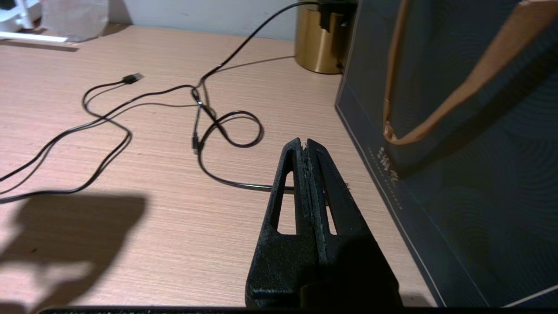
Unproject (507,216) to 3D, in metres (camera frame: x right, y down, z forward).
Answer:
(0.153, 0.040, 0.187)

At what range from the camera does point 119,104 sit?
1.420ft

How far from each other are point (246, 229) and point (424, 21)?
0.26 m

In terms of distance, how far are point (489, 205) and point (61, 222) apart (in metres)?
0.40

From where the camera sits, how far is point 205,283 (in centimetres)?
26.3

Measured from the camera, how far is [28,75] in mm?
471

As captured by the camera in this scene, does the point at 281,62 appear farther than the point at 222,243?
Yes

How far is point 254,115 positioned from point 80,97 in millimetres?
279

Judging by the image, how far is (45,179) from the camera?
0.34 meters

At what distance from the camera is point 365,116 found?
36.0cm

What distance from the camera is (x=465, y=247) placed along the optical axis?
0.746 feet

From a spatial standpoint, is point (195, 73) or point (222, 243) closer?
point (222, 243)

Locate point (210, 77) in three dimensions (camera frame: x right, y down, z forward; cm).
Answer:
(-12.3, -14.2, 49.6)

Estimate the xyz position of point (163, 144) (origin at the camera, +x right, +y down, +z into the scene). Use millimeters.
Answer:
(-160, -18, 383)

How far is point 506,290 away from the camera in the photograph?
0.20 m

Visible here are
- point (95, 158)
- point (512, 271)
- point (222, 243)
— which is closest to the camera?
point (512, 271)

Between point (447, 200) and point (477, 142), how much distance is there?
0.06 meters

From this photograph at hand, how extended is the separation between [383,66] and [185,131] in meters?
0.27

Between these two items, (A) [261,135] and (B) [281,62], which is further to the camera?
(B) [281,62]

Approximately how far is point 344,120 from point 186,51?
1.123ft

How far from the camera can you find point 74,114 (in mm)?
413

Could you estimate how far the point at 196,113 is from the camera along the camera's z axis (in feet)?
1.41

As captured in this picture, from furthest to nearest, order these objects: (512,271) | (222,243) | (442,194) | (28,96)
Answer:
1. (28,96)
2. (222,243)
3. (442,194)
4. (512,271)
